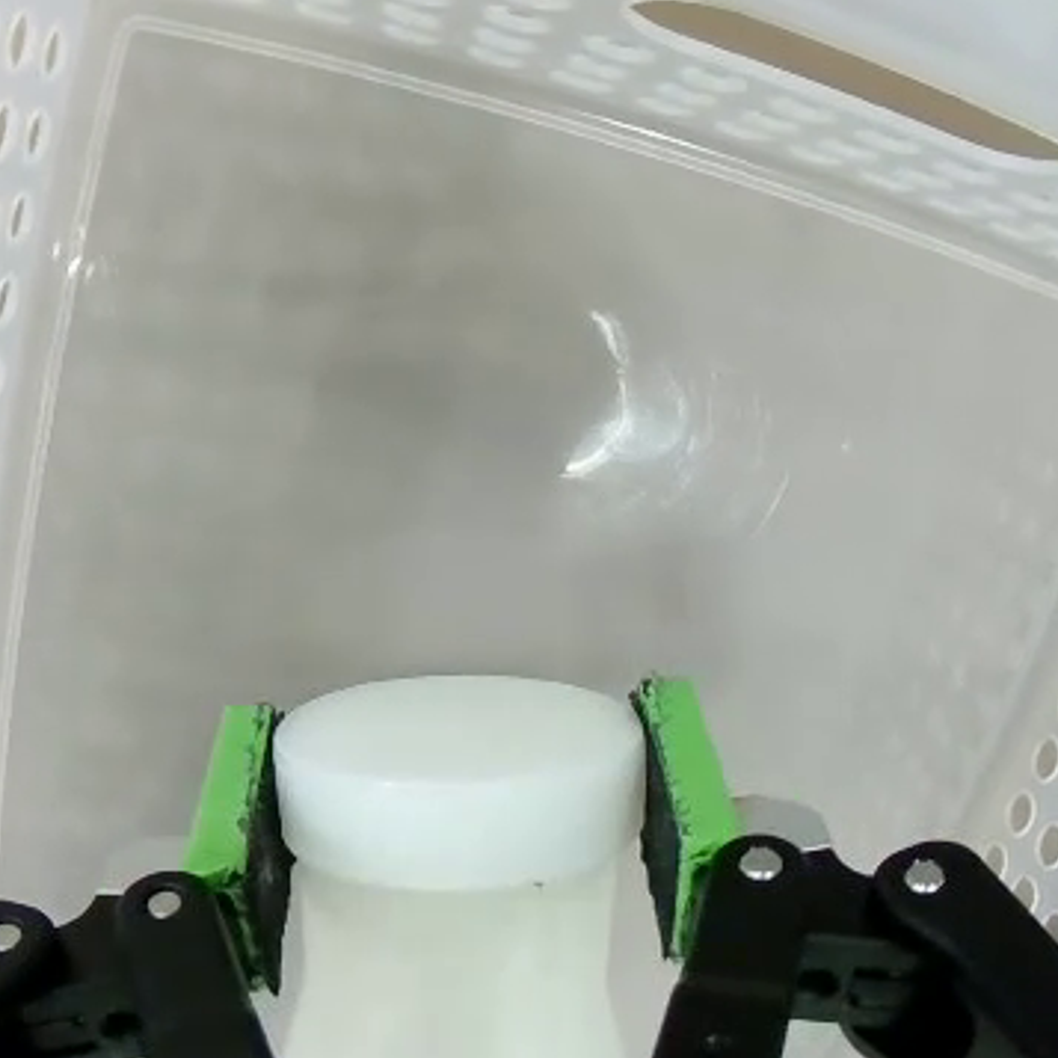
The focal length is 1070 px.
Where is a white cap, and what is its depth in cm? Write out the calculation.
Position in the image: (419, 783)
Endpoints: (280, 783), (641, 783)
Size in pixels = 641 − 280 = 361 px
Physical size ≈ 4.8 cm
Distance from the camera = focal length × physical size ÷ size in pixels = 1070 × 4.8 ÷ 361 = 14.2 cm
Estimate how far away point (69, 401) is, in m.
0.16
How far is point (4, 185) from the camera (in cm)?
13.6
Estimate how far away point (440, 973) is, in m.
0.13
